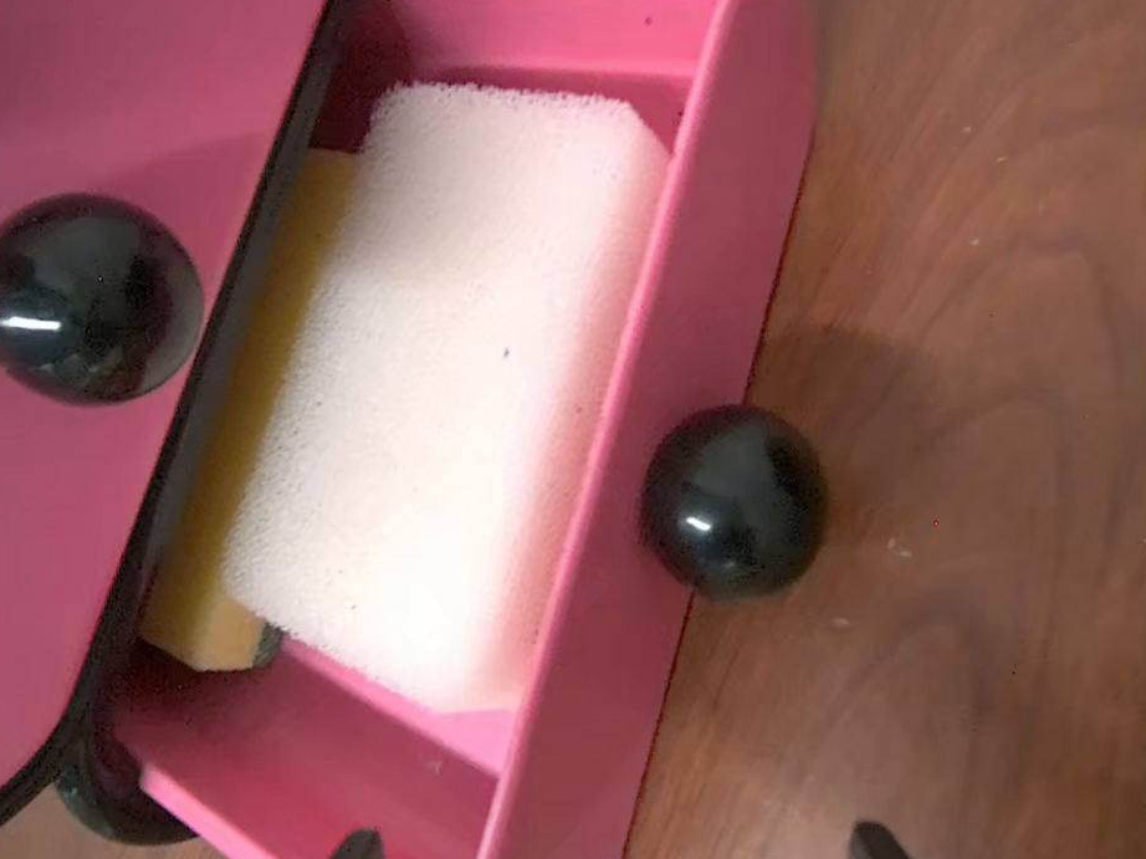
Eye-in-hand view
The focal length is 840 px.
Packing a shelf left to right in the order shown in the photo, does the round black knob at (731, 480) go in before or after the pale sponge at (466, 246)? after
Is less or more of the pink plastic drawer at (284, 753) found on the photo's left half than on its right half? more
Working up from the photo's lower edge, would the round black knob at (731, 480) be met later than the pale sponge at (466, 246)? no
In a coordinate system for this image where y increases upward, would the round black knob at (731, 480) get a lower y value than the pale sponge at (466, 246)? yes
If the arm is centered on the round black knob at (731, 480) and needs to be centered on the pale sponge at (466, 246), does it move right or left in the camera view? left
